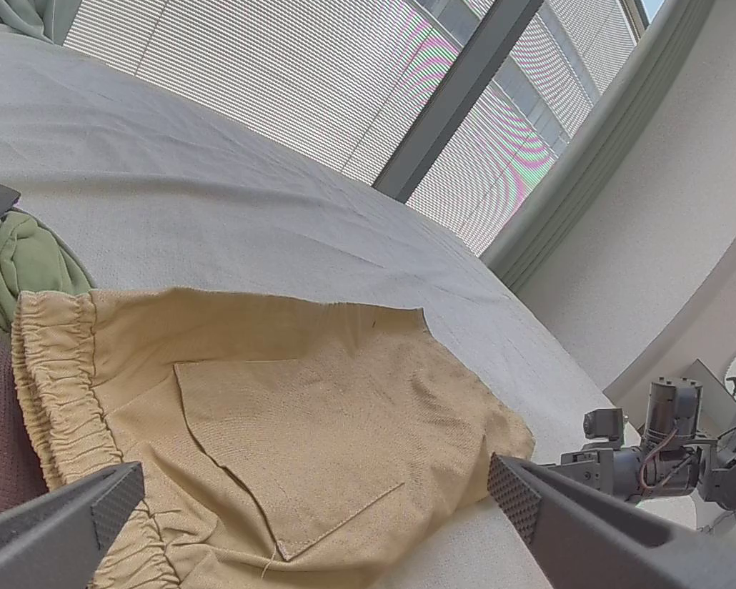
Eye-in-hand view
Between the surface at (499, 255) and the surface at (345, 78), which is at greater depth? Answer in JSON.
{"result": "surface at (499, 255)"}
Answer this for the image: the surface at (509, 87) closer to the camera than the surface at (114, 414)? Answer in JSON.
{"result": false}
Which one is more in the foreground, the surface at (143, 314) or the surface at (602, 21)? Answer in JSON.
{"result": "surface at (143, 314)"}
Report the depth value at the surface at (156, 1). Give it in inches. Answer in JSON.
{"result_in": 29.0}
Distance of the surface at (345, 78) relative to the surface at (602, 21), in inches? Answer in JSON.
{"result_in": 53.8}
